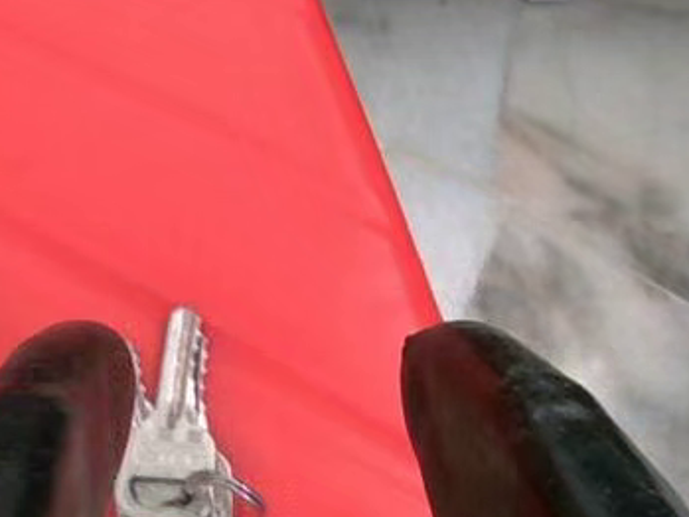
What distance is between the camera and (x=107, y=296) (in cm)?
17.5

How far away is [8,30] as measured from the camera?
0.21m

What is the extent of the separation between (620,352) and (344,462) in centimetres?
56.2

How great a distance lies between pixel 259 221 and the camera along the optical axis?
7.34 inches

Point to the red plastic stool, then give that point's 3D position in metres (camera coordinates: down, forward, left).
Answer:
(0,83), at (-0.046, 0.202, 0.090)

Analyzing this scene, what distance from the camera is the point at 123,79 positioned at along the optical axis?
20.4cm

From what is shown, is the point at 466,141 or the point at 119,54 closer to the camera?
the point at 119,54

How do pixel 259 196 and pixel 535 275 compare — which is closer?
pixel 259 196

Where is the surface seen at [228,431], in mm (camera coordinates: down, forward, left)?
(36, 162, 24)

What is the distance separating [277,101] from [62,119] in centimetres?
5.5

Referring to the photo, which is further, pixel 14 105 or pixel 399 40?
pixel 399 40

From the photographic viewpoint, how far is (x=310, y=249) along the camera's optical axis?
184mm

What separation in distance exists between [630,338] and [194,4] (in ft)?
1.82

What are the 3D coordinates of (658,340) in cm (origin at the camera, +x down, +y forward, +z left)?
(6.8, 68.4, -25.2)

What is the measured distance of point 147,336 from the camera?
0.17 meters

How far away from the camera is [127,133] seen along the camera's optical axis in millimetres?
196

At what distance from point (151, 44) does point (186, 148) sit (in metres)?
0.04

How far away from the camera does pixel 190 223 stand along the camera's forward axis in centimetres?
18.5
